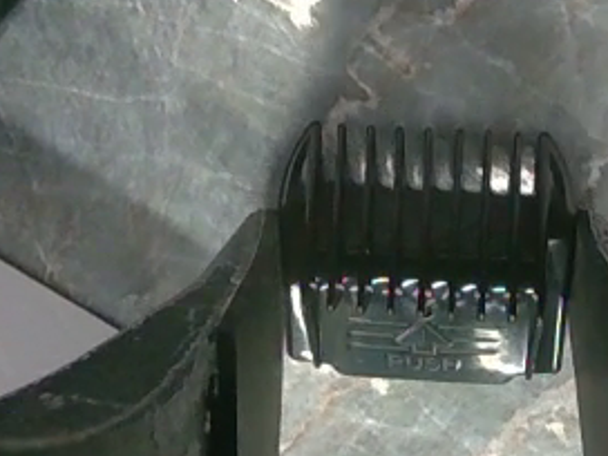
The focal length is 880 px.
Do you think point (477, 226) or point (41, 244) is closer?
point (477, 226)

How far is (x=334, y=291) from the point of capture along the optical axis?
5.82 inches

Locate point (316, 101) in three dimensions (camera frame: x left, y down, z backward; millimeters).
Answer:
(-2, -21, -144)

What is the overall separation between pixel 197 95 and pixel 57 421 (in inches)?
3.27

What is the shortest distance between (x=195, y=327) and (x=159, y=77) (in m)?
0.060

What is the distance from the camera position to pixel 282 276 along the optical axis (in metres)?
0.118

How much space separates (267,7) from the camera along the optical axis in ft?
0.446

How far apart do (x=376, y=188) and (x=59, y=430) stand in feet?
0.274

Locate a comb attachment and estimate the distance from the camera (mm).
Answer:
(421,267), 145 mm

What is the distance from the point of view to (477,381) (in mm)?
156

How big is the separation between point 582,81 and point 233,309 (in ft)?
0.216

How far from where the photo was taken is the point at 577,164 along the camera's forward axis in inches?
5.50

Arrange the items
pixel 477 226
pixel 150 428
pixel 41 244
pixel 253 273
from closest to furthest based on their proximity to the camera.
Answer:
pixel 150 428, pixel 253 273, pixel 477 226, pixel 41 244

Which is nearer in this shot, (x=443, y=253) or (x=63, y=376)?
(x=63, y=376)

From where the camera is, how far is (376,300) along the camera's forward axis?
14.7cm

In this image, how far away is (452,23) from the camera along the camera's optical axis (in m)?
0.131

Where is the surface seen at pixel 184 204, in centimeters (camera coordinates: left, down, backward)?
(2.1, -0.5, -16.1)

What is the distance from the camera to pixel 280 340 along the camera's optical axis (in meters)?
0.118
